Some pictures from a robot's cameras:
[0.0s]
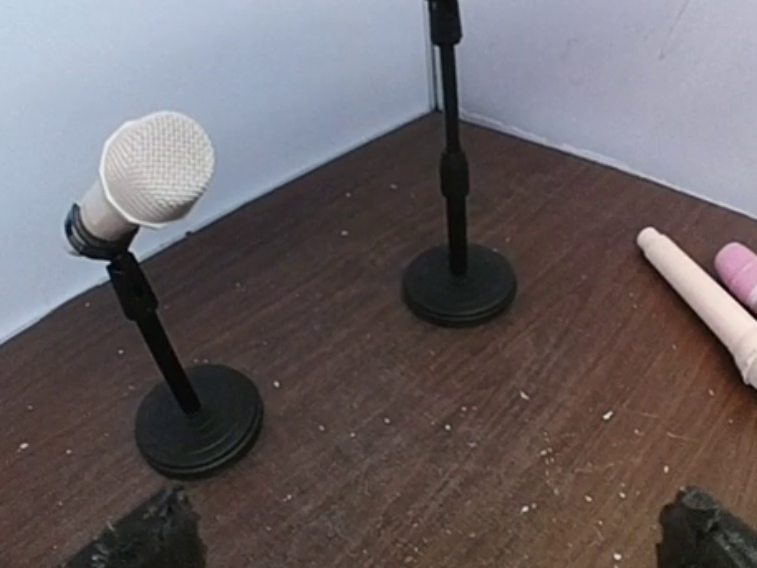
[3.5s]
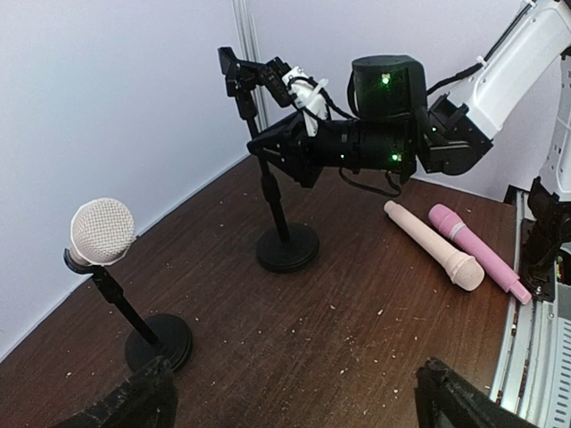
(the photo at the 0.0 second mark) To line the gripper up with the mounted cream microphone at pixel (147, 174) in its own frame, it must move 26 mm up.
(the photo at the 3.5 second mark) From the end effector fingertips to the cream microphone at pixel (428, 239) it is 425 mm.
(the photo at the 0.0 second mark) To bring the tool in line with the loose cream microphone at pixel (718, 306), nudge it right.
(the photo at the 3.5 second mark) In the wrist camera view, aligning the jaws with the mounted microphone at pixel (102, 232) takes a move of 131 mm to the left and 9 mm up.
